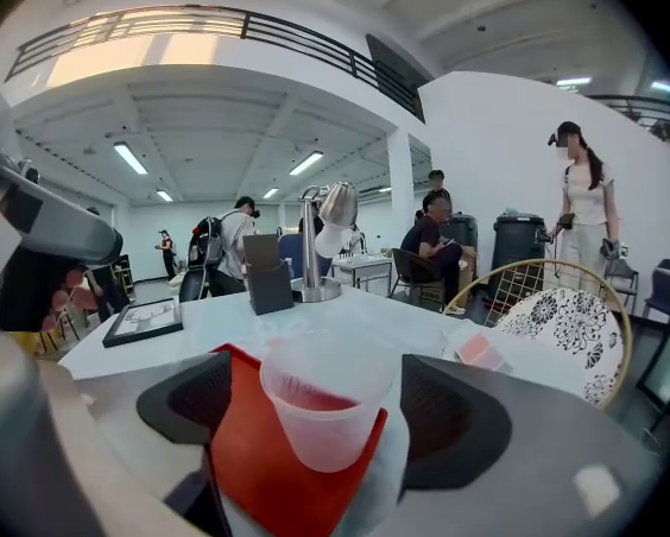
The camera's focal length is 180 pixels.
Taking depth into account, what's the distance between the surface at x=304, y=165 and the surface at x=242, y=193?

2.57 m

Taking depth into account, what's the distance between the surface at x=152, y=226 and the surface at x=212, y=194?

2.16 m

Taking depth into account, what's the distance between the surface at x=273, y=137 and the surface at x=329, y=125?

0.89 m

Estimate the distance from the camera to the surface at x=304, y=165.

3.22 m

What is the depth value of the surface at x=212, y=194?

4.49 m

